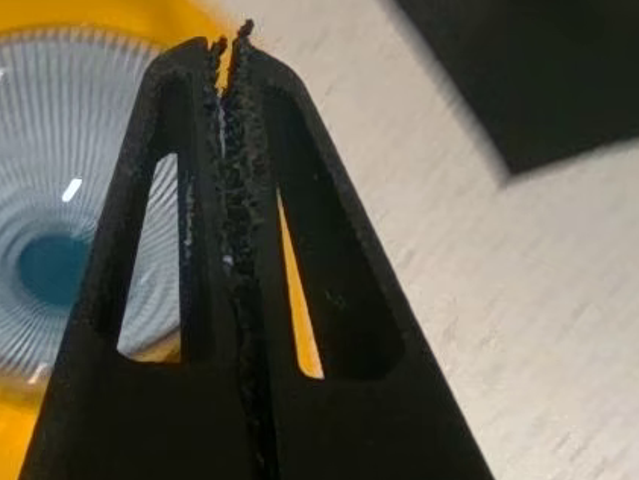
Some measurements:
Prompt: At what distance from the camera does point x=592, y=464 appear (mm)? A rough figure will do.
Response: 330

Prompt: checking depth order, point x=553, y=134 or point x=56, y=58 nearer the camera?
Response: point x=56, y=58

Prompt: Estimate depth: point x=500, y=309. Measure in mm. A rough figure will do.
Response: 349

